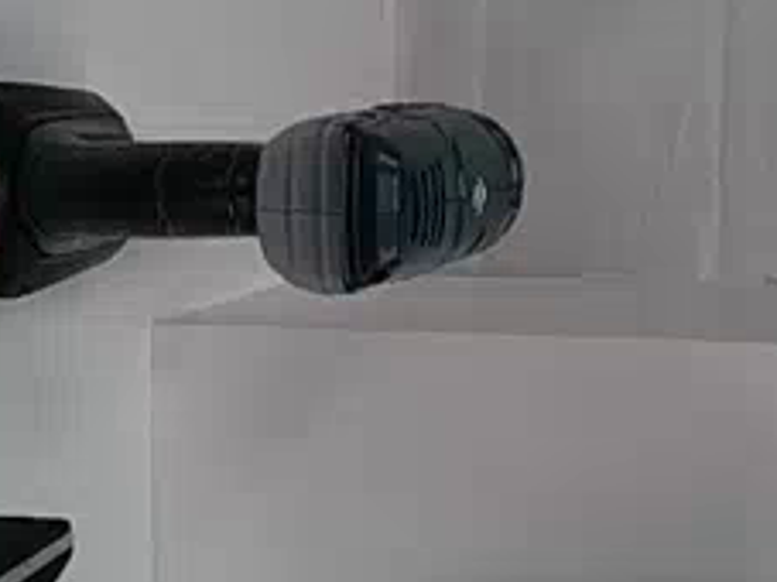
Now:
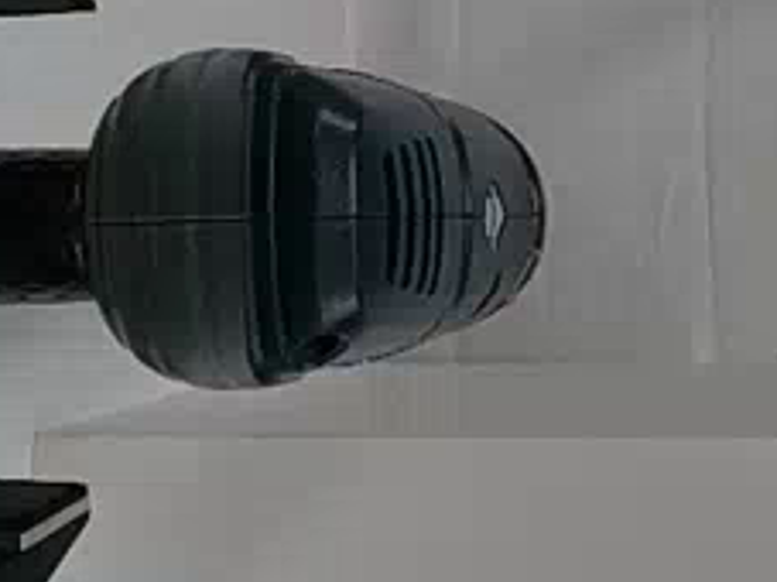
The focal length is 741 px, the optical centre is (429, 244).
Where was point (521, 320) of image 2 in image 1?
[541, 236]
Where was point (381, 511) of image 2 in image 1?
[414, 384]
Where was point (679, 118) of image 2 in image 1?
[697, 51]
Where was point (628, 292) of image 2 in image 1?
[639, 214]
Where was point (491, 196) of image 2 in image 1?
[478, 184]
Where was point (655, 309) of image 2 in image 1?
[663, 230]
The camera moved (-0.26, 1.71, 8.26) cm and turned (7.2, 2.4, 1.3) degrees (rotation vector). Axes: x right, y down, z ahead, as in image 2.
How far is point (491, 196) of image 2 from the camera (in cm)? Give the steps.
Match in image 1: (478, 184)
Lens distortion: small
Corrected for the turn = (478, 184) rotated by (-7.2, -2.4, -1.3) degrees = (446, 277)
Shift in y = 277 − 196 = 81 px
Pixels from centre = 277 − 244 = 33 px
Depth = (focal length × move down − pixels from centre × move ahead) ÷ shift = (741 × 1.71 − 33 × 8.26) ÷ 81 = (1267.11 − 272.58) ÷ 81 = 994.53 ÷ 81 = 12.3 cm
